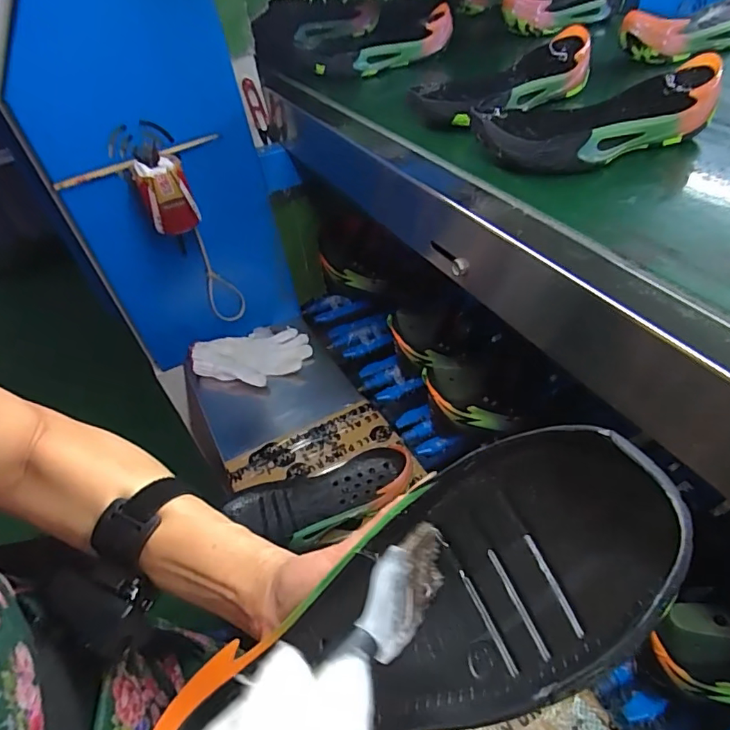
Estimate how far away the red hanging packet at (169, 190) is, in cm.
72.1
